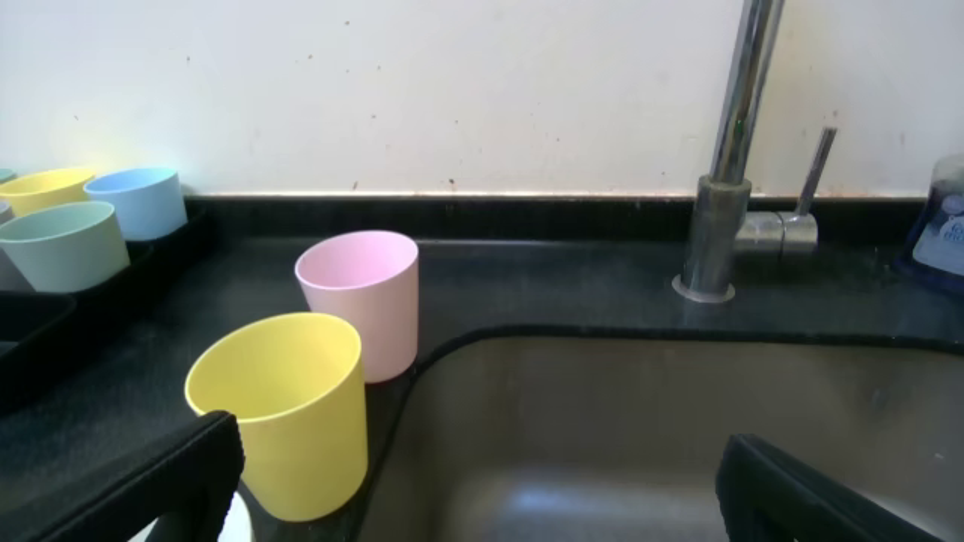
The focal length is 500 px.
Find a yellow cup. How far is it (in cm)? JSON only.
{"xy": [279, 375], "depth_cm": 25.9}
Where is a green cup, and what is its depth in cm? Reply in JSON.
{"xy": [62, 243], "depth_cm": 35.5}
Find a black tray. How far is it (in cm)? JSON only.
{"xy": [57, 325], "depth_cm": 33.7}
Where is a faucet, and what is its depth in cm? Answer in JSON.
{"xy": [731, 231], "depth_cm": 36.5}
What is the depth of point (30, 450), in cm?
29.1
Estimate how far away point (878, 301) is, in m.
0.385
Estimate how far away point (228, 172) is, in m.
0.509
